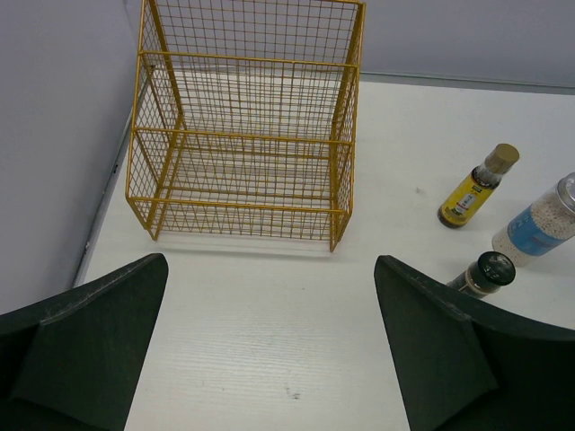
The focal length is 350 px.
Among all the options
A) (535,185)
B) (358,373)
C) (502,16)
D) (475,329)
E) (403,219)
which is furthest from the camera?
(502,16)

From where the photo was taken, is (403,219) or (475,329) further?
(403,219)

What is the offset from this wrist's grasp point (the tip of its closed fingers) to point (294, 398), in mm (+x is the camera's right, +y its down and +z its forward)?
(17, 187, 252)

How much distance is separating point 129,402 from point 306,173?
47.4 centimetres

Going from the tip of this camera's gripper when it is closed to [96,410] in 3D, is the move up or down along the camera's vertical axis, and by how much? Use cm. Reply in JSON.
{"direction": "down", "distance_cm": 3.5}

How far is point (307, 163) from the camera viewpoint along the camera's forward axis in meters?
0.57

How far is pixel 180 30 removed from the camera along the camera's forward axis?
0.66 meters

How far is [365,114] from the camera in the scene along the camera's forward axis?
0.64 m

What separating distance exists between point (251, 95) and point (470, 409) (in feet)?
2.11

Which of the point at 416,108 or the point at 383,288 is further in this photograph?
the point at 416,108

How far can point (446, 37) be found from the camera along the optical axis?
25.93 inches

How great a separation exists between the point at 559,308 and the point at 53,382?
1.886ft

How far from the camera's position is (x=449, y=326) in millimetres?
84

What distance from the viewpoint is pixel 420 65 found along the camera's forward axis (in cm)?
71.7

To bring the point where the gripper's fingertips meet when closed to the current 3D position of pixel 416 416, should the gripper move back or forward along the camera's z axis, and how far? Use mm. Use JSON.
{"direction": "back", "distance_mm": 45}

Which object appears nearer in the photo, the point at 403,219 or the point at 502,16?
the point at 403,219

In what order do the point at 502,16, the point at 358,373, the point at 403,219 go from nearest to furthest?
the point at 358,373
the point at 403,219
the point at 502,16

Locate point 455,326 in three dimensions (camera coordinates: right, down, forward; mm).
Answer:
(40, 24, 80)

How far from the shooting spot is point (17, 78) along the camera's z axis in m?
0.39

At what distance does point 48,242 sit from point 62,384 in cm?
45.8

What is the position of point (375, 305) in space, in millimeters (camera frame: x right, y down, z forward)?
(119, 110, 459)

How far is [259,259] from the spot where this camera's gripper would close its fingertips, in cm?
34.1

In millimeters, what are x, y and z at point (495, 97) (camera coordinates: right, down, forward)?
(408, -239, 669)

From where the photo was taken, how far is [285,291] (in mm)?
465

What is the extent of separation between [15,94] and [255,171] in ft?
1.03

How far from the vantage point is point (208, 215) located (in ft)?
1.70

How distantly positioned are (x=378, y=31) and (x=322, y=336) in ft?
1.84
